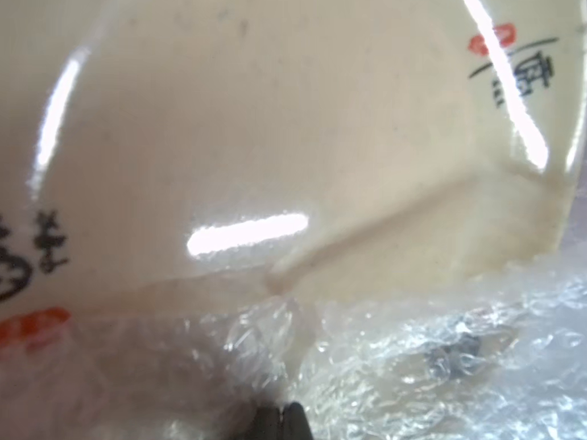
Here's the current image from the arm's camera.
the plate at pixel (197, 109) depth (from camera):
76 millimetres
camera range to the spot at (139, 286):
81 millimetres
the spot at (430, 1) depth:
92 millimetres
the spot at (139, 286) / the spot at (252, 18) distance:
57 millimetres
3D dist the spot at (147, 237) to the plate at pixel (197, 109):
27 millimetres
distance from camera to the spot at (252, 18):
75 millimetres
